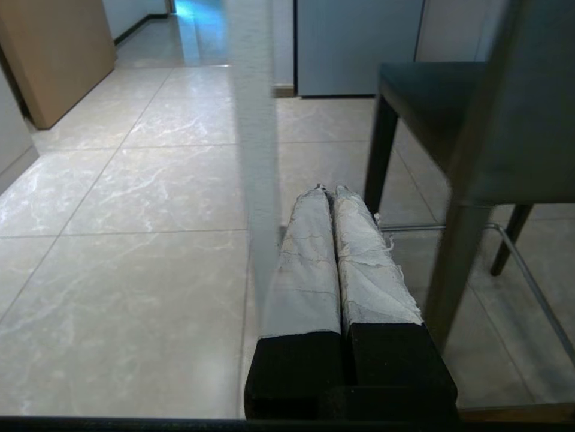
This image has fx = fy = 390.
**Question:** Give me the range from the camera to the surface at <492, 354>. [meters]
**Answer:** Close to 0.859 m.

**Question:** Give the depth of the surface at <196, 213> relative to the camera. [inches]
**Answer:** Around 51.1 in.

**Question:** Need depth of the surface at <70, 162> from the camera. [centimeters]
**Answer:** 159.9 cm.

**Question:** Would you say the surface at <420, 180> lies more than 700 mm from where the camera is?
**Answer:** Yes.

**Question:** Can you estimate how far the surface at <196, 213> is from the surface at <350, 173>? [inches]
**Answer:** About 23.7 in, straight-line.

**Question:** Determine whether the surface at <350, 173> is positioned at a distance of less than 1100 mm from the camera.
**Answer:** No.

